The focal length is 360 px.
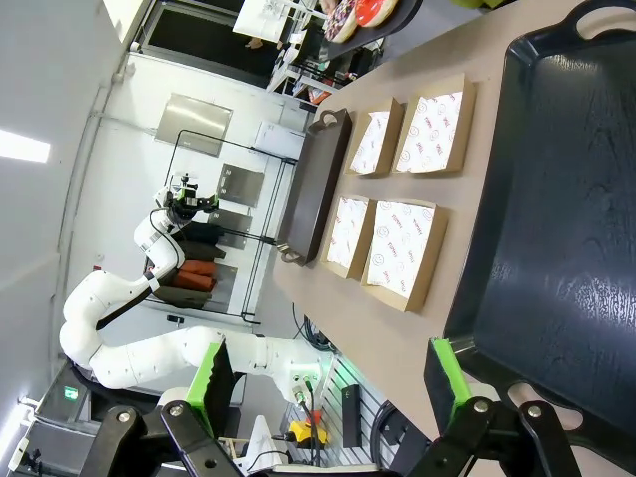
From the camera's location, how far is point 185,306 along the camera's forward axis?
3.896 metres

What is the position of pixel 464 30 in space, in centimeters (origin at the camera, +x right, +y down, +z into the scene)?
(23.8, -34.2, 49.3)

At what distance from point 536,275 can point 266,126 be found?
4.101 meters

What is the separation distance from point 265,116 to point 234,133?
1.395ft

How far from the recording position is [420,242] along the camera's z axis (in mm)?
492

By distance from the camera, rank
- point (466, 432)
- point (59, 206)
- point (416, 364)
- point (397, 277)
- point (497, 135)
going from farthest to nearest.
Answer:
point (59, 206) → point (397, 277) → point (416, 364) → point (497, 135) → point (466, 432)

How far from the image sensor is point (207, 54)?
381.8 cm

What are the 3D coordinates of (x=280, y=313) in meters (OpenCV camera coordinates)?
(-0.375, 0.748, 3.564)

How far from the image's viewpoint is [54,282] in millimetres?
3044

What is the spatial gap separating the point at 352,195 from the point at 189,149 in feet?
11.937

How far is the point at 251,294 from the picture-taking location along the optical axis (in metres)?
4.264

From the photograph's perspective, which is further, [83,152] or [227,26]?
[227,26]

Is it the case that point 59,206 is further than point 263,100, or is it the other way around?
point 263,100

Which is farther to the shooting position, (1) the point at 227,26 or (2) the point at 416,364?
(1) the point at 227,26

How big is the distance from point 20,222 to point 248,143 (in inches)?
103.82

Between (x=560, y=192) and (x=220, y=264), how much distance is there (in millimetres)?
4065

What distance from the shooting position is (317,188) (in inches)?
36.71

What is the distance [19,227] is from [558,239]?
10.432 feet

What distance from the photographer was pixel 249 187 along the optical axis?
4149 mm

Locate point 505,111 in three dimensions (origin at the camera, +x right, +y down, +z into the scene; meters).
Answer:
(0.212, -0.145, 0.358)

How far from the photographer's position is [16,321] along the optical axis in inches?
89.73

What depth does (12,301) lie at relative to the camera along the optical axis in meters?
2.182

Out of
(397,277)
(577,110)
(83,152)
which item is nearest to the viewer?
(577,110)
